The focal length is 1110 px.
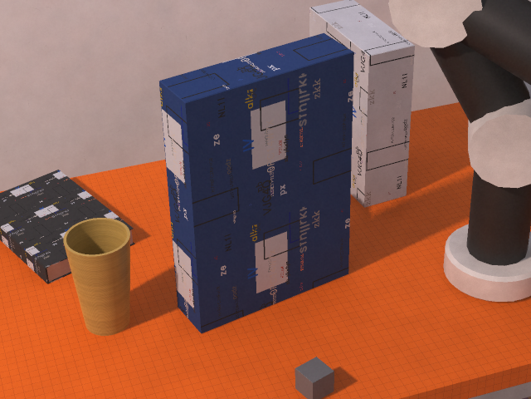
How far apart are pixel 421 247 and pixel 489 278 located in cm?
12.4

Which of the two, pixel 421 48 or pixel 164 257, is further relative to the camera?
pixel 421 48

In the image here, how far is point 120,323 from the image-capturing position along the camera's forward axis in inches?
46.58

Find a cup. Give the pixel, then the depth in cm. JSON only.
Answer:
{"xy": [101, 273], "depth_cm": 112.9}

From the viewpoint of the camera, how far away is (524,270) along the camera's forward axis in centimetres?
120.7

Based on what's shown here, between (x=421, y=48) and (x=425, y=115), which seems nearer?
(x=425, y=115)

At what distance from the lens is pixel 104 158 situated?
5.327 feet

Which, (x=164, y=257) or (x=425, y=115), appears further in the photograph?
(x=425, y=115)

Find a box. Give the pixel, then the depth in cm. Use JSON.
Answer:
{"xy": [373, 98], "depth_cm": 129.6}

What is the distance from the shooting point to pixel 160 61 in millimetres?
1572

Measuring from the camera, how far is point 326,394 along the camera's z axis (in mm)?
1101

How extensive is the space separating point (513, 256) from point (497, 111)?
184mm

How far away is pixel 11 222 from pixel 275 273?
1.120 ft

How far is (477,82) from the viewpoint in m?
1.10

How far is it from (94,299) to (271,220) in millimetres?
200

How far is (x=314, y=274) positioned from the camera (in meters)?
1.24

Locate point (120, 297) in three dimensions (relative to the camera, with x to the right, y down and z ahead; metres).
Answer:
(-0.151, 0.102, 1.162)

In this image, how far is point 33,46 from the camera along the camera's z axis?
4.910 ft

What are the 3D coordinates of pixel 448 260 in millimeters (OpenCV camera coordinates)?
(203, 68, 1236)
